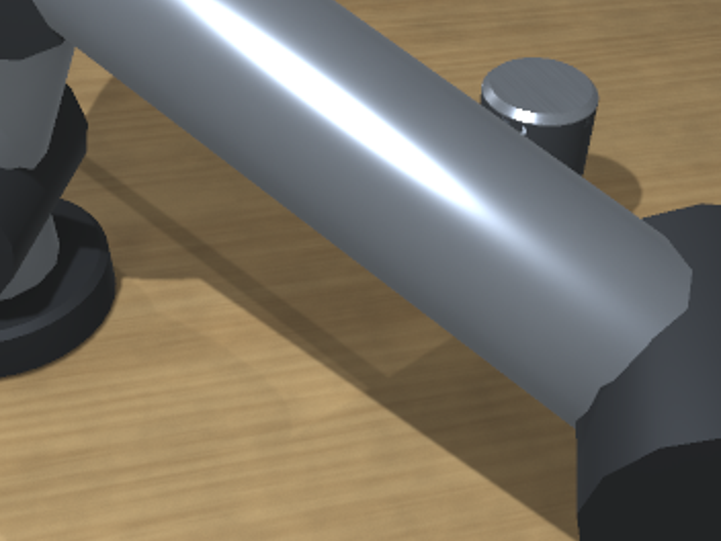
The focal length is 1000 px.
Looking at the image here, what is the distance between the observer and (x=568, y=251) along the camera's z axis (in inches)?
12.94

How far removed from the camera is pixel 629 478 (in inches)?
11.73

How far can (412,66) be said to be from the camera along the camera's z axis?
36.4 cm

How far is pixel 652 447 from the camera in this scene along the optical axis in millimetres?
289

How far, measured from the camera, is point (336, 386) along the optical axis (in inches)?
21.84

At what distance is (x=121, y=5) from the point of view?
1.216 feet

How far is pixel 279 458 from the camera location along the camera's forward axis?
0.519 metres

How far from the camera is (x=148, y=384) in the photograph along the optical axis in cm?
55.5
